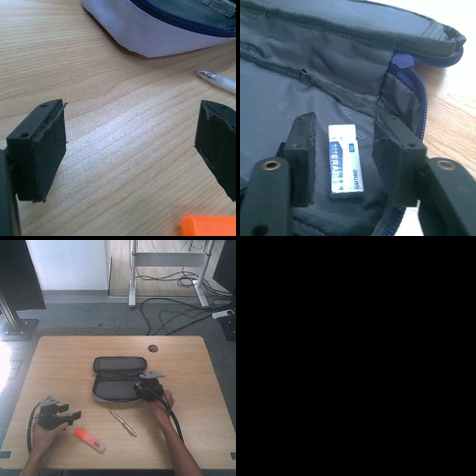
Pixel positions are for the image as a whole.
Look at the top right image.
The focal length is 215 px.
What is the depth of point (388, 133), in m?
0.083
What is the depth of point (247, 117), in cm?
15.2
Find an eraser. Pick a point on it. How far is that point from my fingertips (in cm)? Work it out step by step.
Where the fingertips would meet: at (344, 130), depth ≈ 11.2 cm
Eraser: at (345, 160), depth ≈ 12.1 cm
Ahead = object depth − fingertip depth = 12.1 − 11.2 = 0.9 cm
Right of the fingertips ≈ 0.2 cm
Down from the fingertips ≈ 1.8 cm
Total distance = √(ahead² + right² + down²) = √(0.9² + 0.2² + 1.8²) = 2.0 cm
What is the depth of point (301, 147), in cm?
7.4
